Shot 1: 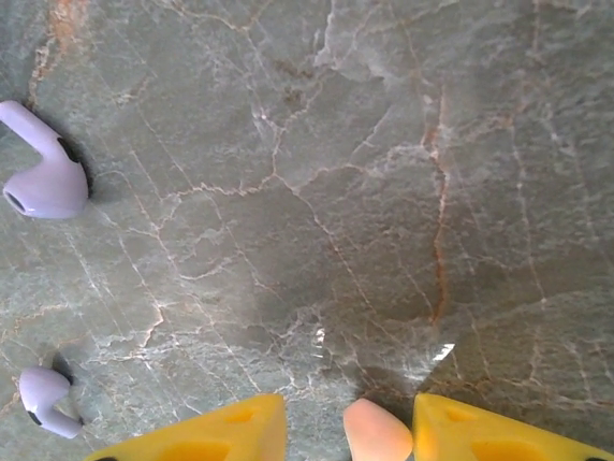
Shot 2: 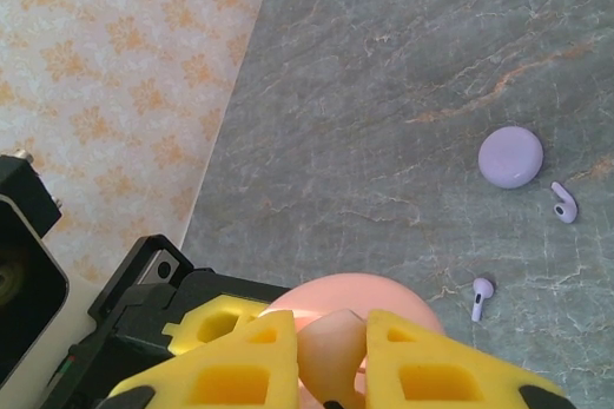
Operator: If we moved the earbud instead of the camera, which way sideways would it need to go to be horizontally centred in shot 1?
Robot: Right.
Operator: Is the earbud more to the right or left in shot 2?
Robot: Right.
